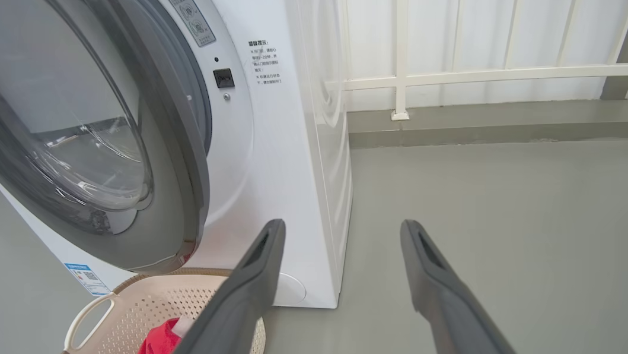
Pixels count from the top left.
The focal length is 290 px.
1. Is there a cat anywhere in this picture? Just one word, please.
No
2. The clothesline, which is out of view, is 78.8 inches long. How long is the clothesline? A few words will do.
78.8 inches long
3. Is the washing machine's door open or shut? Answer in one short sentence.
The washing machine's door is open.
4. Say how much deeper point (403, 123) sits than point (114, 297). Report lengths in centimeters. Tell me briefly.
Along the depth axis, point (403, 123) lies beyond point (114, 297) by 71.6cm.
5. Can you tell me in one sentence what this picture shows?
A white front-loading washing machine stands on a grey floor beside a pale railing, with a laundry basket holding something red in front of it and two dark gripper fingers in view.
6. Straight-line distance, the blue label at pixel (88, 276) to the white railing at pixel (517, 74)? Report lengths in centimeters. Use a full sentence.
Measured in 3D, the distance from the blue label at pixel (88, 276) to the white railing at pixel (517, 74) is 156.7cm.
